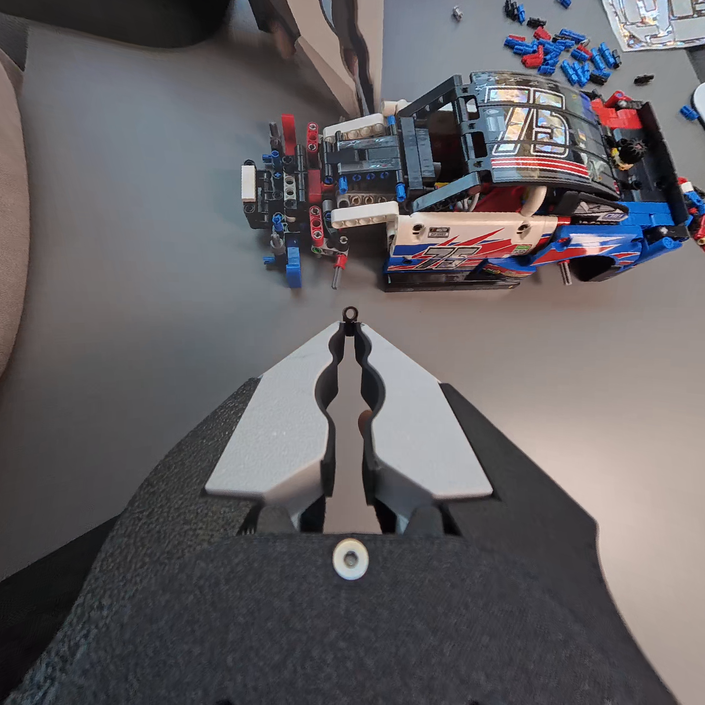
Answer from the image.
Can you see whether the instruction sheet located at x=656, y=19 or the beige cushion located at x=11, y=213 is farther from the camera?
the instruction sheet
What's the distance from my viewpoint to the point at x=319, y=92 (inches)? Roughly is fine.
around 9in
Please tell me the depth of the point at x=45, y=415 as seen from the camera. In inches, please. Roughly is fine.
around 7in
What depth would a depth sensor at the camera report for the point at x=0, y=539 (inches)? Roughly is fine.
around 6in
How far does the camera sit from the point at x=607, y=563 (inches)? Roughly is fine.
around 7in
Could you check if the point at x=458, y=264 is closer to the camera than 3in?
nope
What distance separates the point at x=77, y=476 from the camera (inches)? Roughly is fine.
around 6in
